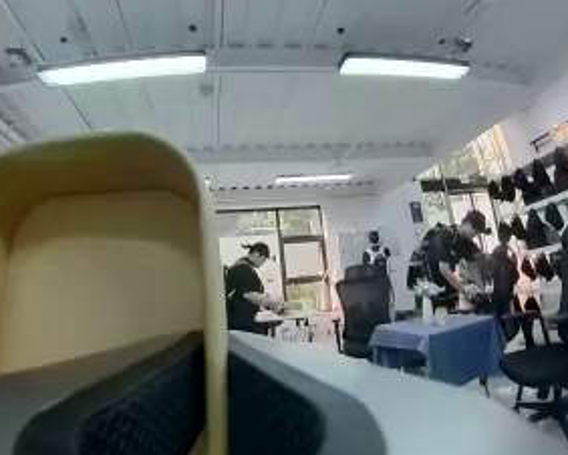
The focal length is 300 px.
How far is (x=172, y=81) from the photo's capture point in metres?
2.45

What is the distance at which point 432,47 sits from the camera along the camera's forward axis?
248.0cm

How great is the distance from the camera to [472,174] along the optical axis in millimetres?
7053

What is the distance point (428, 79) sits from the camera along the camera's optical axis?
2983 millimetres

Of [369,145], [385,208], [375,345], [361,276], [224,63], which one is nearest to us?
[224,63]

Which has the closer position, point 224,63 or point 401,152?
point 224,63

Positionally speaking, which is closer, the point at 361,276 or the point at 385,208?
the point at 361,276

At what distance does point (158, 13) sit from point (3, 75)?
4.998ft

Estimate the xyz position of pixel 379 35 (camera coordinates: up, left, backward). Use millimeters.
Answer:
(1554, -872, -2266)

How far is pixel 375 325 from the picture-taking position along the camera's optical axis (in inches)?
114.11

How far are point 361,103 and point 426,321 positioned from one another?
2356 millimetres

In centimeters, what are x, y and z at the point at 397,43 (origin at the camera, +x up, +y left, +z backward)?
(155.6, -107.2, -239.4)

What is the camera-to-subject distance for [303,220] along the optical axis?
6.37m

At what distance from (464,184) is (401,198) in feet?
5.92

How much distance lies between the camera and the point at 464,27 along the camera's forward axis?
225.4 cm

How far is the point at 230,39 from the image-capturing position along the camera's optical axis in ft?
6.77

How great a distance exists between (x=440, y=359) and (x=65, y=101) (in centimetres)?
382.1

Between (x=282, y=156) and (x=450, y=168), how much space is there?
476.9cm

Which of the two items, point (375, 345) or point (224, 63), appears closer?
point (224, 63)

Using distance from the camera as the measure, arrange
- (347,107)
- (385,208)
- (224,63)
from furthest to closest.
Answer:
(385,208)
(347,107)
(224,63)

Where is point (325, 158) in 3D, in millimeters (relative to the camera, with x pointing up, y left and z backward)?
(994, -621, -4430)

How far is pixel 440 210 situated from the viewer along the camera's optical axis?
682.5 cm

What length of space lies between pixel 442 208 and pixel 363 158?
339.4cm
